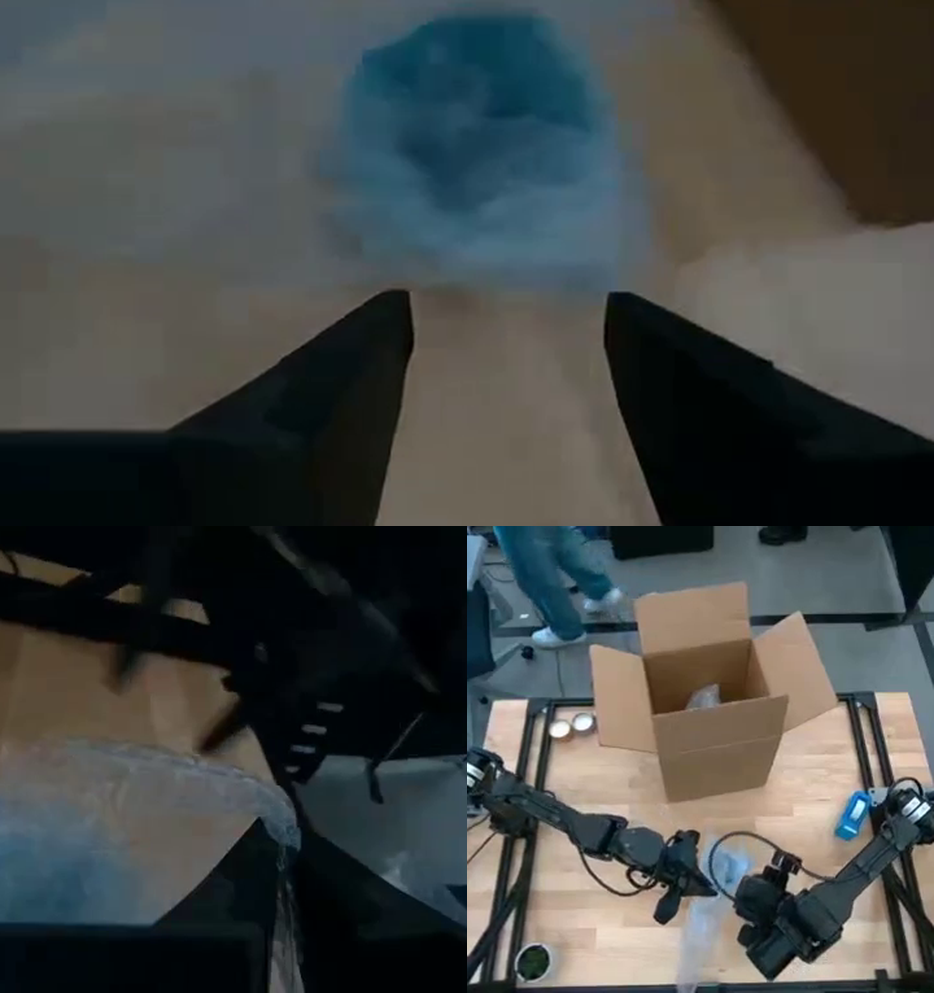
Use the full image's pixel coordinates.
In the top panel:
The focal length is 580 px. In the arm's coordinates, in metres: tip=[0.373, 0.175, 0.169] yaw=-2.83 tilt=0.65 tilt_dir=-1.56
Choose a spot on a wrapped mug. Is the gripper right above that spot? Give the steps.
Wrapped mug: at (475, 143)
Spot straight below the gripper: (392, 346)
Offset right in the image ≈ 0.041 m
Offset up in the image ≈ 0.105 m
Image right, in the arm's axes = (cos(yaw), sin(yaw)) = (cos(-2.83), sin(-2.83)) = (-0.952, -0.307)
Image up, in the arm's axes = (-sin(yaw), cos(yaw)) = (0.307, -0.952)
Move = offset right · image right + offset up · image up = 0.041 · (-0.952, -0.307) + 0.105 · (0.307, -0.952) = (-0.007, -0.113) m
New position = tip + move = (0.373, 0.175) + (-0.007, -0.113) = (0.366, 0.062) m
Distance to move = √((-0.007)² + (-0.113)²) = 0.113 m
Lined up (within 0.02 m)? 0.113 ≥ 0.02, so no
